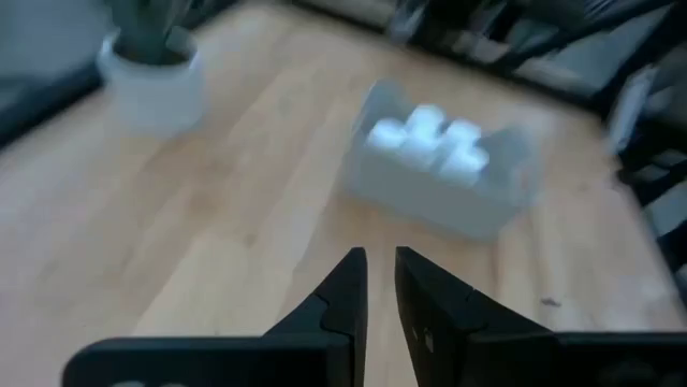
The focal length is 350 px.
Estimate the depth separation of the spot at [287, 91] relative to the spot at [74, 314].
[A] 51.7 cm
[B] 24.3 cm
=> [B] 24.3 cm
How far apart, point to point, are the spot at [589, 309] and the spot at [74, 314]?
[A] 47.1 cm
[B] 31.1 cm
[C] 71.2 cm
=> [A] 47.1 cm
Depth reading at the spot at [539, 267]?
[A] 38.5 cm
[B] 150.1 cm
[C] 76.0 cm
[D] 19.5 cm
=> [A] 38.5 cm
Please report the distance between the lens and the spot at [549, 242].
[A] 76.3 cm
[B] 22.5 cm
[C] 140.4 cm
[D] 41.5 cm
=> [D] 41.5 cm
